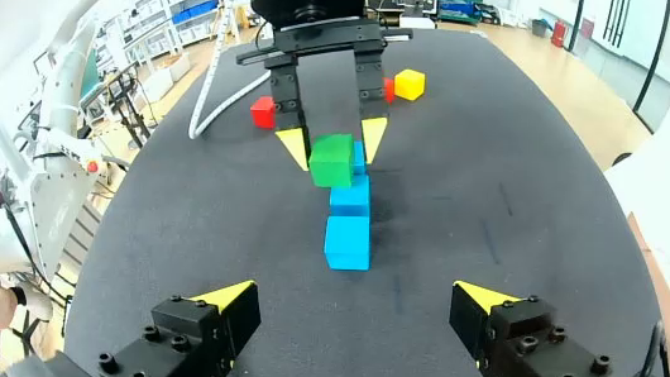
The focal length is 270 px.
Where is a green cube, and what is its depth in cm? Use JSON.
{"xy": [329, 160], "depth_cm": 19.1}
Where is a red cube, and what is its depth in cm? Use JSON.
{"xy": [262, 111], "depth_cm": 29.7}
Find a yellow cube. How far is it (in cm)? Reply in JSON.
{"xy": [411, 81], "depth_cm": 32.7}
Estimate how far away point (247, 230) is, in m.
0.222
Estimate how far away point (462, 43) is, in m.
0.501
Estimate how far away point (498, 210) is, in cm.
22.5
